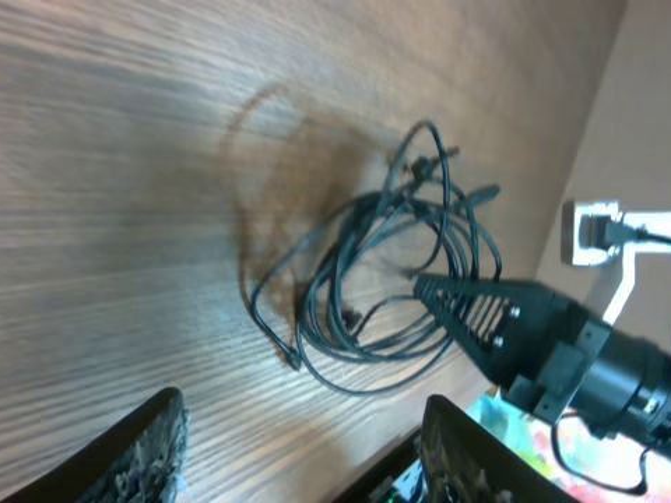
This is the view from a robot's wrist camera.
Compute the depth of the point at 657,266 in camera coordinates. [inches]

approximately 29.8 in

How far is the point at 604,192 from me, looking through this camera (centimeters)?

approximately 79.3 cm

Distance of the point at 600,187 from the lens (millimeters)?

approximately 796 mm

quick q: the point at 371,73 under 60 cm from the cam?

yes

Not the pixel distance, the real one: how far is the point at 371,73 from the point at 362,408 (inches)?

approximately 11.6 in

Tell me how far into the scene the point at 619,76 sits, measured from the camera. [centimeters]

approximately 77.0 cm

